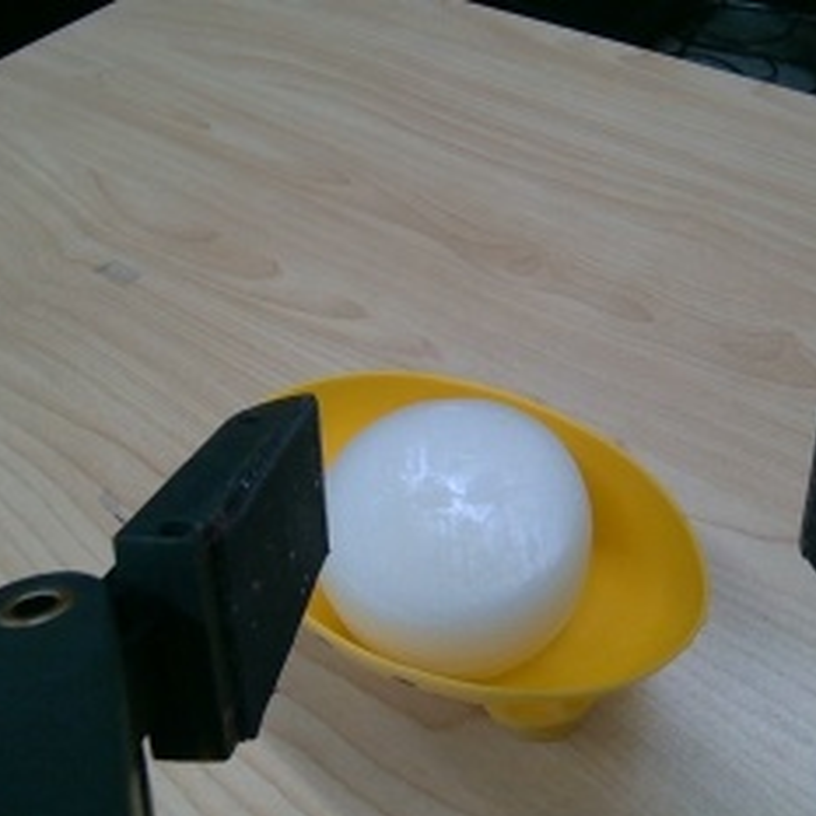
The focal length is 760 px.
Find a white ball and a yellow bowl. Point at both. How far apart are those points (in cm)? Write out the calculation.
White ball: pixel (460, 509), depth ≈ 16.9 cm
Yellow bowl: pixel (635, 621), depth ≈ 17.8 cm
Difference in the image plane ≈ 4.9 cm
Depth difference = 17.8 - 16.9 = 0.9 cm
Total distance = √(difference in the image plane² + depth difference²) = √(4.9² + 0.9²) = 5.0 cm
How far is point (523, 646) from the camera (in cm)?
16.6
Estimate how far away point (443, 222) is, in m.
0.33
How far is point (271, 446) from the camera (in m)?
0.09
